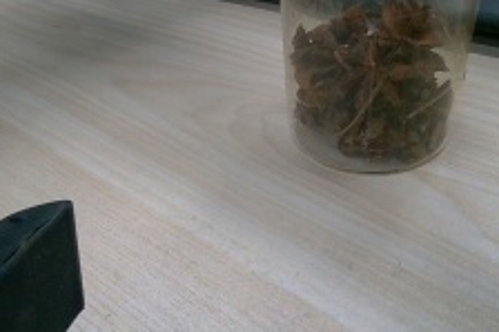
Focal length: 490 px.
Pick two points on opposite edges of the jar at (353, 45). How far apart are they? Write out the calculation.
True size ≈ 6.1 cm
Opposite edges: (286, 45), (468, 45)
Size in pixels = 468 − 286 = 182 px
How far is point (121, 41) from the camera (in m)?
0.283
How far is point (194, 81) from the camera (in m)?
0.242
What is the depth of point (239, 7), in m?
0.299
